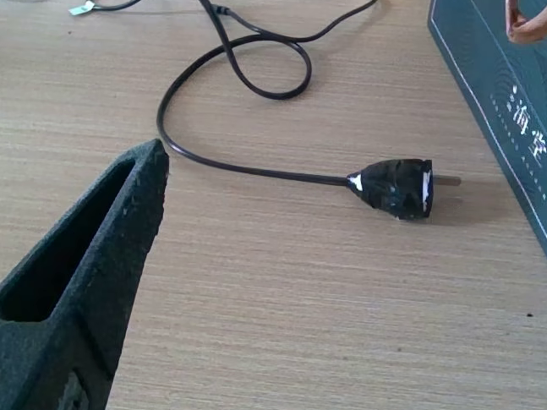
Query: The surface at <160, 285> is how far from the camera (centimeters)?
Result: Looks like 27.2 cm.
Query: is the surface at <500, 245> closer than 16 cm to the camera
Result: No
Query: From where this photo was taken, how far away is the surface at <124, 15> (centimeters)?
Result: Approximately 42.9 cm.
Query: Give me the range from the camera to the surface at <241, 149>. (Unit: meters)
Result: 0.327 m, roughly.
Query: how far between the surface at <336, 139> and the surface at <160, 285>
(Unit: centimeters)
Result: Just about 13.2 cm.
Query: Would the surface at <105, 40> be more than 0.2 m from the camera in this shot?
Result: Yes
